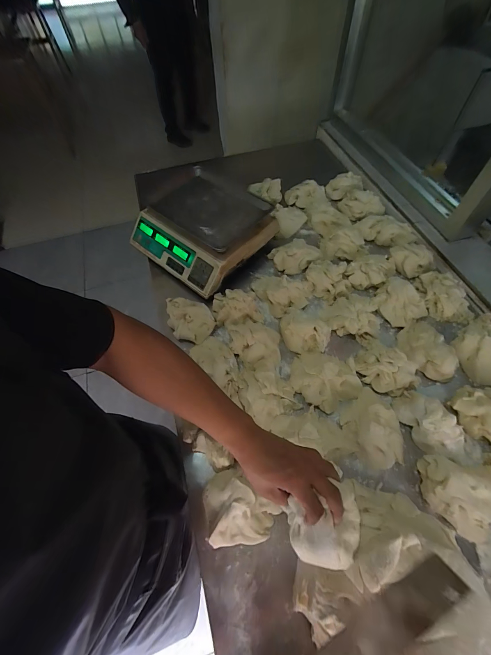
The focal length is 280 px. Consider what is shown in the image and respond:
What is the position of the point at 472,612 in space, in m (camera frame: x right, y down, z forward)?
(0.266, 0.334, 0.331)

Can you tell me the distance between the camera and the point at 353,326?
0.681 metres

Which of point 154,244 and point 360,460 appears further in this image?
point 154,244

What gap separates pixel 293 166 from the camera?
114.0 centimetres

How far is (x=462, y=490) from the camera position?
1.582ft

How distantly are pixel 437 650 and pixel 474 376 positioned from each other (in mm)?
503

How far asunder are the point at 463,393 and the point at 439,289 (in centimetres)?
26.3

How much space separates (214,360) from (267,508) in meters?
0.298

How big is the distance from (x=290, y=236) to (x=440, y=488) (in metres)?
0.742

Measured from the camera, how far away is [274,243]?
91.2 centimetres

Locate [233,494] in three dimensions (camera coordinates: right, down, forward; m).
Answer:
(-0.020, 0.289, 0.490)

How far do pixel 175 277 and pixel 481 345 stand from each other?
0.766 metres

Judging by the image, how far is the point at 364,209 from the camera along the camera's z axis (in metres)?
0.910

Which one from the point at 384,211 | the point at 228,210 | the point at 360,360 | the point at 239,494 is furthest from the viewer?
the point at 384,211

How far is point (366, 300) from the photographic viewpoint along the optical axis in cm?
72.1

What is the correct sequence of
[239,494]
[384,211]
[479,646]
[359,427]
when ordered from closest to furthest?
1. [479,646]
2. [239,494]
3. [359,427]
4. [384,211]

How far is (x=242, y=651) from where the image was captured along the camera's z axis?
1.393ft

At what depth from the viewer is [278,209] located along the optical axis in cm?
90.7

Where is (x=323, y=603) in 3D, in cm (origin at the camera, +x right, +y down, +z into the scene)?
(9.9, 35.0, 35.8)

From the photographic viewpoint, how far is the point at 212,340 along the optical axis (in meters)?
0.692

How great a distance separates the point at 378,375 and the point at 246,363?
0.298 metres

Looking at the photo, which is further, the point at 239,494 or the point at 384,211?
the point at 384,211

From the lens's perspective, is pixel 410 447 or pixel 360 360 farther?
pixel 360 360
